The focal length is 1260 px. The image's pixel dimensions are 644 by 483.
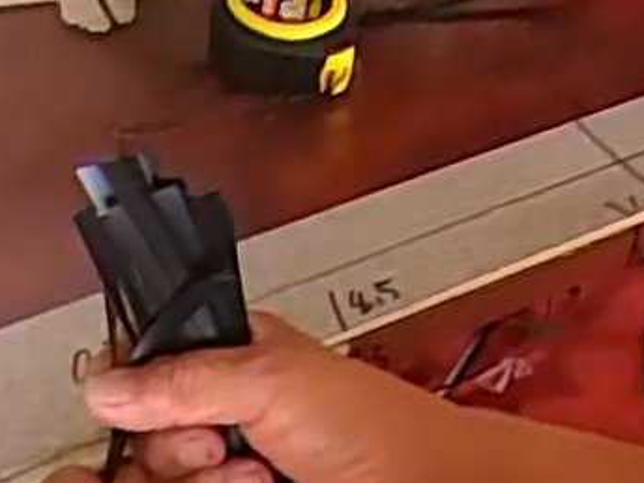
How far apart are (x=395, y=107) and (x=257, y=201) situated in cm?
12.4

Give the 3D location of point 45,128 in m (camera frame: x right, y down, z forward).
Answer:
(-0.154, -0.063, 0.691)

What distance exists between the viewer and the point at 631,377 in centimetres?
120.9

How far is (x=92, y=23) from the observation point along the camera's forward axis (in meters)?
0.752

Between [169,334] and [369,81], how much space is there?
347 mm

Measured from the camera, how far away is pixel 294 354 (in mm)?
410

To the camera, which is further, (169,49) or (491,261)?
(169,49)

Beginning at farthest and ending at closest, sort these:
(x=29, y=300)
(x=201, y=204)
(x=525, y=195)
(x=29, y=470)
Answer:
(x=525, y=195), (x=29, y=300), (x=29, y=470), (x=201, y=204)

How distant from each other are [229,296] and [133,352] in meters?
0.041

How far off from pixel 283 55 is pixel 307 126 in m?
0.044

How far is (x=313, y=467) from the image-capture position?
40.7 centimetres

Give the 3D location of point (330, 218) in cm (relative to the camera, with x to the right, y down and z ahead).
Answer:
(0.4, -1.2, 64.0)

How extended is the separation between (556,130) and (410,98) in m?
0.086

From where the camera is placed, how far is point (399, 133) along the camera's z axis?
69.5cm

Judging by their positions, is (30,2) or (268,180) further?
(30,2)

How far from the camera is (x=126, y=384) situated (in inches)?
15.83

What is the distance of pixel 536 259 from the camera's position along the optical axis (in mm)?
624

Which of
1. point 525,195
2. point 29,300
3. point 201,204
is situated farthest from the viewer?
point 525,195

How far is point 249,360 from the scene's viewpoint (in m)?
0.405

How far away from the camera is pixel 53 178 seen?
2.184ft

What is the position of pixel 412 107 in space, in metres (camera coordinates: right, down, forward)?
(0.051, -0.076, 0.717)

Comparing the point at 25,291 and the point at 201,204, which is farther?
the point at 25,291

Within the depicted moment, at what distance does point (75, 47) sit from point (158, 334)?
0.381 meters
